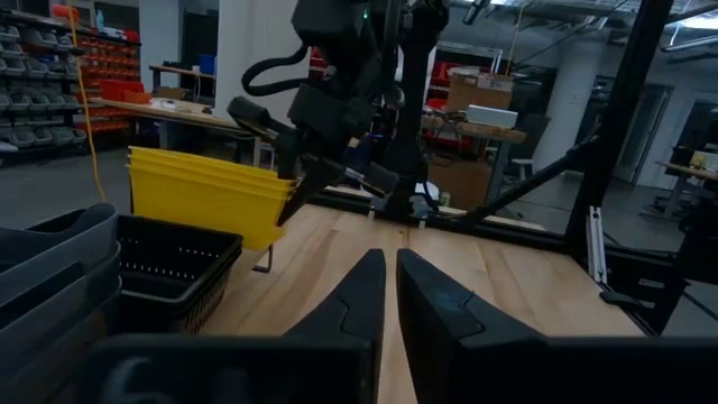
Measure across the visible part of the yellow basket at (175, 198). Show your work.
Actual size ≈ 14.2 cm
Edge pixels: (133, 192), (274, 222)
Size in pixels = √((274 - 133)² + (222 - 192)²) = 144 px
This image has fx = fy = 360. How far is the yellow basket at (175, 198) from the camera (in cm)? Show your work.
Depth = focal length · actual size / size in pixels = 360 · 14.2 / 144 = 35.5 cm
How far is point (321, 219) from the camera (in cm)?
71.8
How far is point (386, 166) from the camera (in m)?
0.728
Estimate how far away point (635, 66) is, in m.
0.619
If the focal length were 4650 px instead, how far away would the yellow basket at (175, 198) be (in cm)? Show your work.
Depth = focal length · actual size / size in pixels = 4650 · 14.2 / 144 = 458.5 cm
